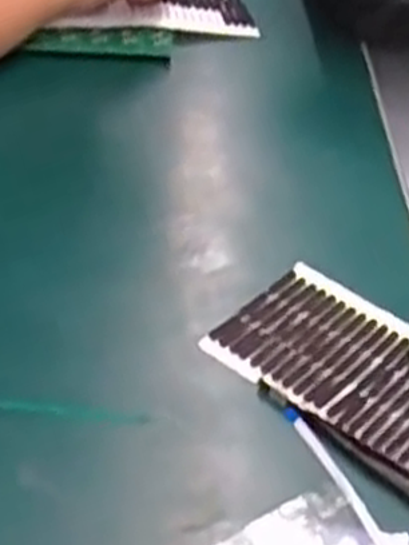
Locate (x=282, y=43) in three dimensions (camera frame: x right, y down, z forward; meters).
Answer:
(0.059, -0.172, 0.744)

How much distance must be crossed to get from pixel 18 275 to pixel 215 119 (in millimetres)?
178

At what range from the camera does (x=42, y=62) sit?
672mm

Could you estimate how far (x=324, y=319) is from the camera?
51.6 centimetres

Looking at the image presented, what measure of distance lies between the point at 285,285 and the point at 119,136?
0.593 ft

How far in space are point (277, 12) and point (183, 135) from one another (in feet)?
0.593

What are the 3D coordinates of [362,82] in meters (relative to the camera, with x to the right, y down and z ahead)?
(0.118, -0.142, 0.739)

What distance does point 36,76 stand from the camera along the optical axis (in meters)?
0.668

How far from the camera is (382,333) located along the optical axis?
51.2 cm

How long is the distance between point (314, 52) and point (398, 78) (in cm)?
6.5

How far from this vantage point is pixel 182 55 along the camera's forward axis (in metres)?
0.701

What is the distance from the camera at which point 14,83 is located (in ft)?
2.166

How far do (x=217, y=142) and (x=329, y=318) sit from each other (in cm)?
17.0

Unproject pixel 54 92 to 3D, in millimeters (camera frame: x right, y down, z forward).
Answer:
(-101, -121, 666)

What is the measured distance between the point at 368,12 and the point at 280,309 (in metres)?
0.316

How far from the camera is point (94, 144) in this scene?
0.647 metres

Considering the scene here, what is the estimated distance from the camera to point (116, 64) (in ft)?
2.257

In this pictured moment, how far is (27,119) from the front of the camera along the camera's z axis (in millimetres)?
650
